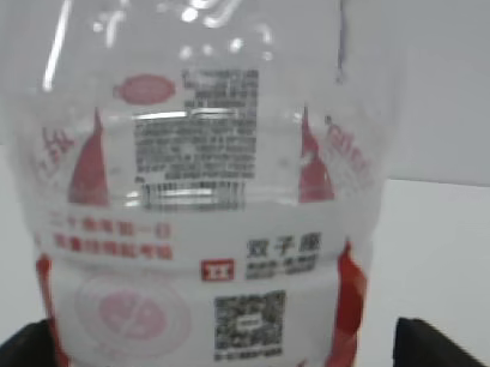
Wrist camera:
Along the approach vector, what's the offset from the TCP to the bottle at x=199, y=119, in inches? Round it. 12 inches
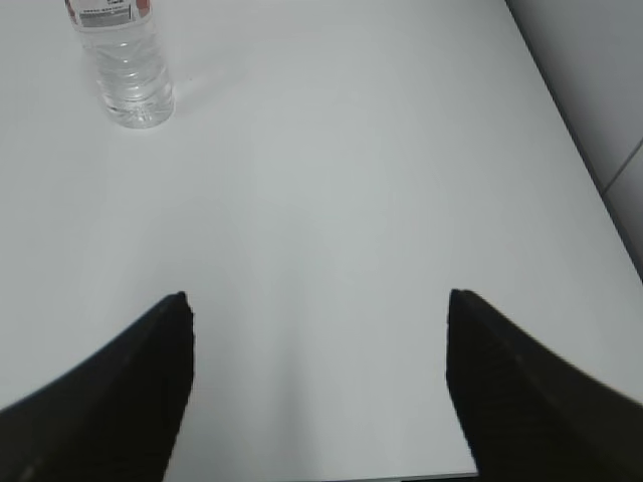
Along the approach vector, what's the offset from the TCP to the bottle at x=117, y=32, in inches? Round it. 12 inches
